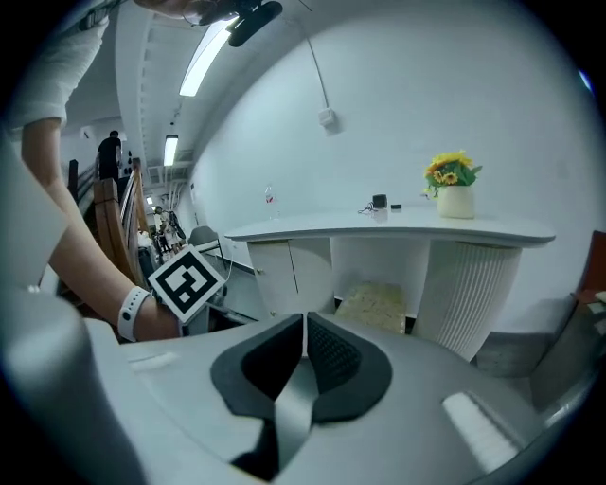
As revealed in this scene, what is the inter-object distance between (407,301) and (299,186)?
3.886ft

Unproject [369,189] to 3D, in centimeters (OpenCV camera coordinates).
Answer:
(42.4, -32.6, 83.5)

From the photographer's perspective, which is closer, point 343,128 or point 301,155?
point 343,128

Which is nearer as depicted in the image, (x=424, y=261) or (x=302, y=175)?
(x=424, y=261)

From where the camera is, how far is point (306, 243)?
606 millimetres

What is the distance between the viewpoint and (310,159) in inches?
40.80

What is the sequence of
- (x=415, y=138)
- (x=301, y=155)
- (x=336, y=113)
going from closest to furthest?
(x=415, y=138), (x=336, y=113), (x=301, y=155)

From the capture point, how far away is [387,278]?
0.834 metres

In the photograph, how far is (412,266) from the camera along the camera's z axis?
72.3 centimetres

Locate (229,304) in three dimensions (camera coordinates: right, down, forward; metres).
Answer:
(-0.739, 0.640, 1.301)

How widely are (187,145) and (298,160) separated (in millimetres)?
2973

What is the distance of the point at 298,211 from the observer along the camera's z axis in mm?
1247

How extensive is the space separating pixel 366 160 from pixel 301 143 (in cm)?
54.9

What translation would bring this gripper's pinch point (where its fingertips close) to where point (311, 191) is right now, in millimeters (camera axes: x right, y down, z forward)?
(74, -450, 1007)

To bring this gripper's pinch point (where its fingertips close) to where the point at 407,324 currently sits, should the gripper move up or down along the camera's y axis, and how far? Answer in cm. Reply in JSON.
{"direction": "down", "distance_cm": 52.2}

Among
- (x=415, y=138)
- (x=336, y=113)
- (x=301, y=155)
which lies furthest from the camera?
(x=301, y=155)

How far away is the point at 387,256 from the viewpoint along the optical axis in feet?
2.647

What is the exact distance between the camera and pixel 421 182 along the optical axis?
623 mm

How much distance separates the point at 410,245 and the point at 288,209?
1017 millimetres

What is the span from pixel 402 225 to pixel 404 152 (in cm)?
61.4

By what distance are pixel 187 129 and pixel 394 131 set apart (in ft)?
10.226

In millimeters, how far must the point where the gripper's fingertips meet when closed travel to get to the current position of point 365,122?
1095

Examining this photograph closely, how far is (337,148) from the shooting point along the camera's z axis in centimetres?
88.7

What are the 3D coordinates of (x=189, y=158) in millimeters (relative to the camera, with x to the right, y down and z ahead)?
(-2653, -1948, 2598)

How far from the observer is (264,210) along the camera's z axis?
154.0 cm

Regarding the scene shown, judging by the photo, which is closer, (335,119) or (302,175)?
(335,119)
